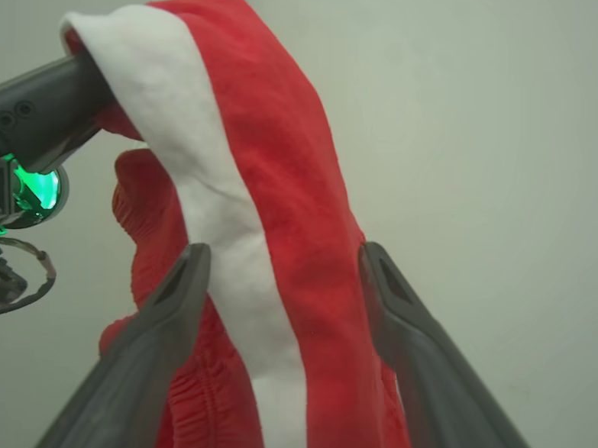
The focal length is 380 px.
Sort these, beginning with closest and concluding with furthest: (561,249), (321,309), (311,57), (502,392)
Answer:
(321,309), (561,249), (502,392), (311,57)

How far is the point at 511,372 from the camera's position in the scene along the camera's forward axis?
56.6 centimetres

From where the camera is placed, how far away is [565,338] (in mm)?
503

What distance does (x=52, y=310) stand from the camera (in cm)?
60.3

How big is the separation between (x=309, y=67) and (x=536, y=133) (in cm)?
42.2

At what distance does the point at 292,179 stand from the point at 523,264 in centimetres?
51.6

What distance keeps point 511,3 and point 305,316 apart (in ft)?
1.774

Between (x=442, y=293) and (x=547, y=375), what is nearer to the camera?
(x=547, y=375)

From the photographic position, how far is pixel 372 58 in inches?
25.26

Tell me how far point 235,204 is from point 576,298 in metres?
0.540

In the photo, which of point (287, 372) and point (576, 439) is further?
point (576, 439)

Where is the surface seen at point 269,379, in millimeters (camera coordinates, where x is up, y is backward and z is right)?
(-52, -123, -10)

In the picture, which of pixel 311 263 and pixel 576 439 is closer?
pixel 311 263

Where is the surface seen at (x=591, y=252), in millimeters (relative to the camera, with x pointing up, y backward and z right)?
(-35, -467, 370)

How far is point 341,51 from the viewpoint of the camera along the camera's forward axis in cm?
68.1

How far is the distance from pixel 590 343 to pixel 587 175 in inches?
8.68

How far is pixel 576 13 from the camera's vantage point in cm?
43.2

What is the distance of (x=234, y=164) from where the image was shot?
0.419 ft

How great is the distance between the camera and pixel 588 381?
19.26 inches

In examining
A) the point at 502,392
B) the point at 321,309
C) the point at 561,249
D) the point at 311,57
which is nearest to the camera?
the point at 321,309

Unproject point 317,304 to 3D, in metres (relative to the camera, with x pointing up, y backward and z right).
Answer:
(-0.026, -0.122, 0.006)

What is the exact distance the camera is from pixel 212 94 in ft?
0.424

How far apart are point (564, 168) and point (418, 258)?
0.843 ft
